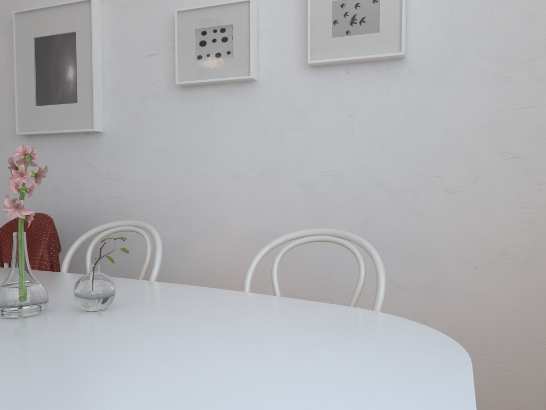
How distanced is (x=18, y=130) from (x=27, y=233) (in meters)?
0.52

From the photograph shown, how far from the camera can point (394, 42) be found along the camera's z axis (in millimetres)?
1472

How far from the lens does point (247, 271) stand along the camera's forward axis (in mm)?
1301

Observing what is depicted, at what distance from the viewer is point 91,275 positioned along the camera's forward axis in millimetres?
984

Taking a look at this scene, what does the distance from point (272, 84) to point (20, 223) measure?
994 mm

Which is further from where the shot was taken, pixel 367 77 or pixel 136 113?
pixel 136 113

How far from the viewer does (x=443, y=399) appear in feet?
1.92

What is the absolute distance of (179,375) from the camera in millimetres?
659

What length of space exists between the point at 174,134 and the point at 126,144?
0.23 m

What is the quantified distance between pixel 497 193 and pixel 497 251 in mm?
175

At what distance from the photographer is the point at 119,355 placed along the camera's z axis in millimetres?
732

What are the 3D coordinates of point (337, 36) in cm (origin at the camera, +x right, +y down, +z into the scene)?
(21, -57, 153)

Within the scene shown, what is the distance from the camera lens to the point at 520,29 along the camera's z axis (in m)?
1.38

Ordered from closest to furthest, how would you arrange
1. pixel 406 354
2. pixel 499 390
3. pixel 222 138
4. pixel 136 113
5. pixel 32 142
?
pixel 406 354, pixel 499 390, pixel 222 138, pixel 136 113, pixel 32 142

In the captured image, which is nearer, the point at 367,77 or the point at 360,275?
the point at 360,275

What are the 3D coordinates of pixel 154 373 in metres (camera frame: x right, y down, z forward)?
(-0.17, 0.22, 0.66)

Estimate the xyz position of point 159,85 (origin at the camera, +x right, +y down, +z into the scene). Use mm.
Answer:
(-440, -495, 1835)

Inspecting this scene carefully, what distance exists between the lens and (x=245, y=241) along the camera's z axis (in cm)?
174

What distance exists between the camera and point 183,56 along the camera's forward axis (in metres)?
1.74

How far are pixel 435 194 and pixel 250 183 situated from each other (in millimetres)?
638

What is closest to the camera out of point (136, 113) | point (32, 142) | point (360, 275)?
point (360, 275)

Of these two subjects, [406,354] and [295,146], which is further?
[295,146]

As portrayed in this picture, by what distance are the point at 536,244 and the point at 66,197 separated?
1790 millimetres
